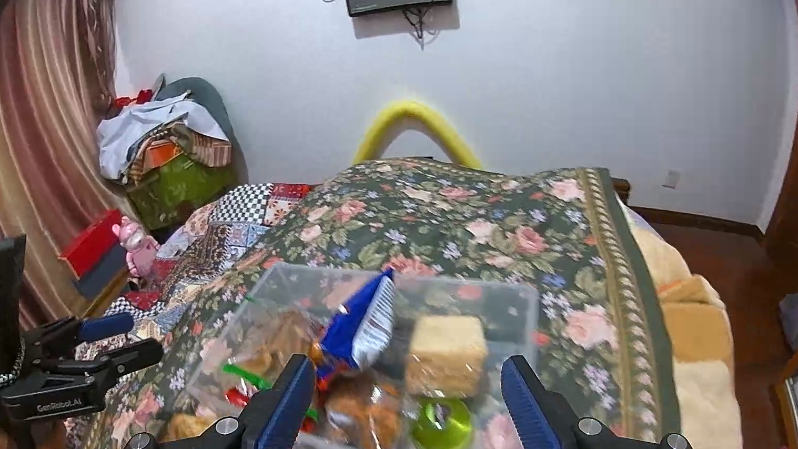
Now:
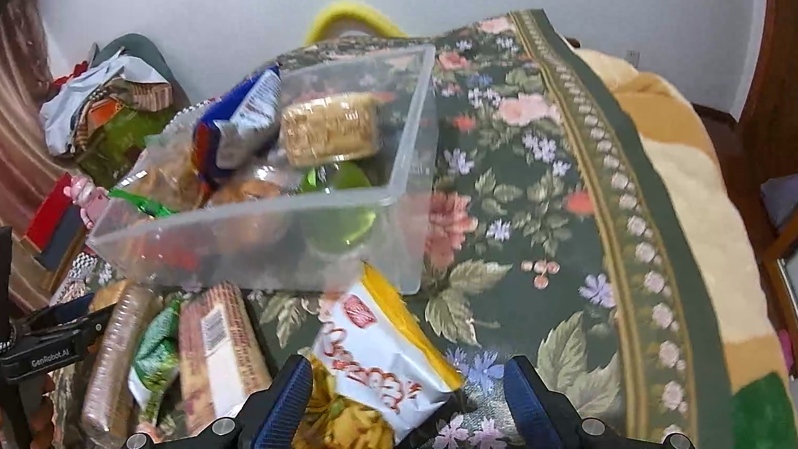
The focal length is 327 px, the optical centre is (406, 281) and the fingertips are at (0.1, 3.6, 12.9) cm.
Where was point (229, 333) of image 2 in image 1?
out of view
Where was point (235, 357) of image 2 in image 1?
out of view
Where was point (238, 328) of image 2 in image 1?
out of view
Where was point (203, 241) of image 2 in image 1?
[328, 447]
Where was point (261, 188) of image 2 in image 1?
[384, 410]
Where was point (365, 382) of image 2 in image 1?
out of view
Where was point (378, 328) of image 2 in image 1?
out of view
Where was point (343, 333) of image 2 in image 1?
out of view
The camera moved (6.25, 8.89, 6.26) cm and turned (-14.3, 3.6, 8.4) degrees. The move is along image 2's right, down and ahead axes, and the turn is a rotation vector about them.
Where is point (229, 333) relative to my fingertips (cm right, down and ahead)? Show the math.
In image 1: out of view, so can't triangulate
Estimated depth ≈ 12.8 cm
Right of the camera ≈ -7.8 cm
Down from the camera ≈ 2.3 cm
From the fingertips = (right, down, depth) − fingertips = (-7.8, 2.3, 12.8) − (0.1, 3.6, 12.9) = (-7.9, -1.3, -0.1) cm
Between the fingers? no
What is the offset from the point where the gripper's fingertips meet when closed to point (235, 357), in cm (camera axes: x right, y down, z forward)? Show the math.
In image 1: out of view, so can't triangulate
Estimated depth ≈ 11.6 cm
Right of the camera ≈ -6.9 cm
Down from the camera ≈ 3.0 cm
From the fingertips = (right, down, depth) − fingertips = (-6.9, 3.0, 11.6) − (0.1, 3.6, 12.9) = (-7.0, -0.6, -1.3) cm
Between the fingers? no
